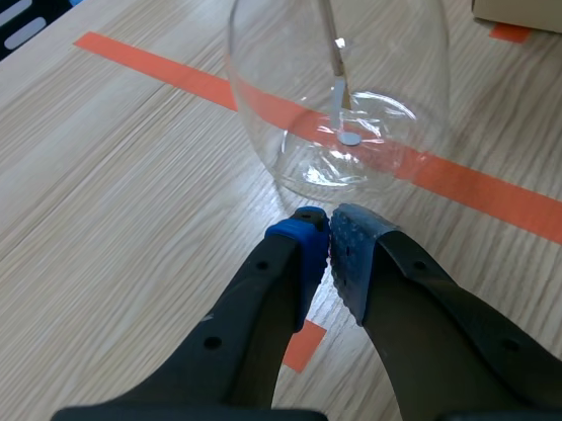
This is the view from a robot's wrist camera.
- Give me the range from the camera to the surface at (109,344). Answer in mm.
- approx. 185 millimeters
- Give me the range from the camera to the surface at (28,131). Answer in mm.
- approx. 295 millimeters
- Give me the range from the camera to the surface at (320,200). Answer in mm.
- approx. 195 millimeters
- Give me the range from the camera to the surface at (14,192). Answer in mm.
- approx. 261 millimeters
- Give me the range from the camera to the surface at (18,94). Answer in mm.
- approx. 327 millimeters
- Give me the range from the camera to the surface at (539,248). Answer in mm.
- approx. 156 millimeters
